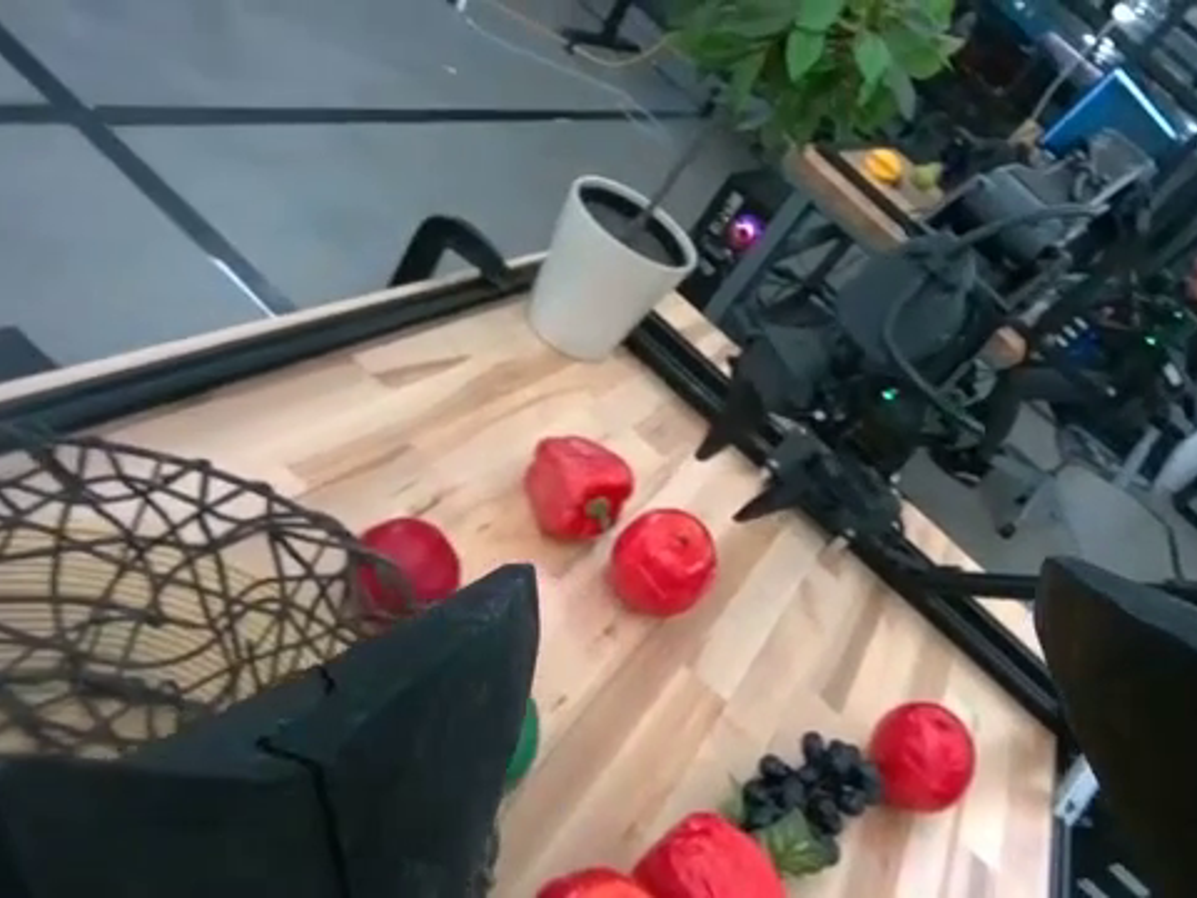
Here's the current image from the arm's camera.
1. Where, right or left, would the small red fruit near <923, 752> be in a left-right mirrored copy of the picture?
left
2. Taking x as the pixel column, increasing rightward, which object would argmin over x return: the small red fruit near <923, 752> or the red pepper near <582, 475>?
the red pepper
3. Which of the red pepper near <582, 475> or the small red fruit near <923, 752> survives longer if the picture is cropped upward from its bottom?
the red pepper
